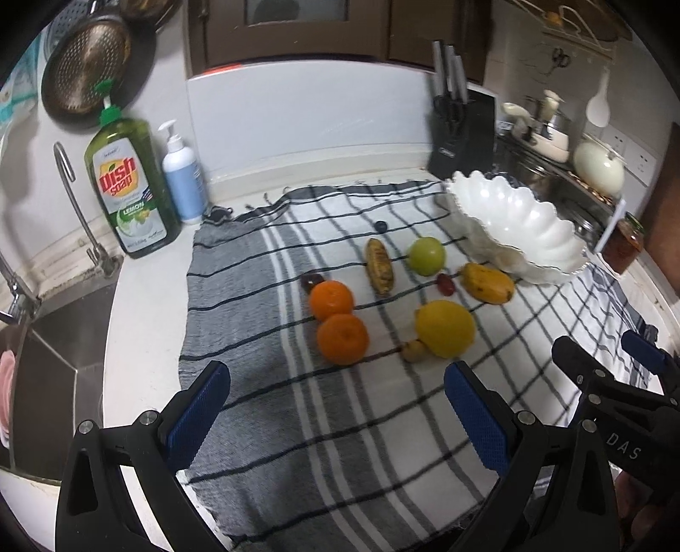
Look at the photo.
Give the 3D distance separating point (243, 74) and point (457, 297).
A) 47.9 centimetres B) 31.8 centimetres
A
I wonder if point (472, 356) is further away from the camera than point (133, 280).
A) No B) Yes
A
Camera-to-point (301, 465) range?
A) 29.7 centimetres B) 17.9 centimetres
B
